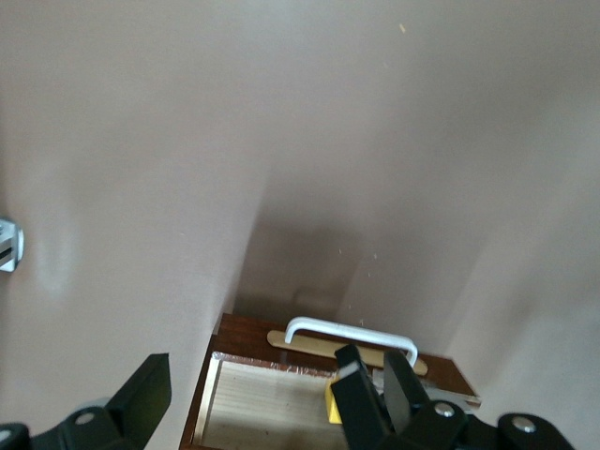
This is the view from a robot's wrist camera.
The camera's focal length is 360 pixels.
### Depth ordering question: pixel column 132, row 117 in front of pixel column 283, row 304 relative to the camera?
yes

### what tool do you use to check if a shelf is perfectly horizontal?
a spirit level

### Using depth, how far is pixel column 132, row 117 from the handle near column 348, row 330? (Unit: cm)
~38.8 cm

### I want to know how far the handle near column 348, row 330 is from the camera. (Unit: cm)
43.7 cm or so.

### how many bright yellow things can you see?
just one

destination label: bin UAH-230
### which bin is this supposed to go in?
it should go in bin UAH-230.

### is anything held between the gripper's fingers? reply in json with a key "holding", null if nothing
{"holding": null}

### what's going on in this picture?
a black gripper is open over a plain greyish surface, near a brown wooden drawer or box with a curved silver handle.

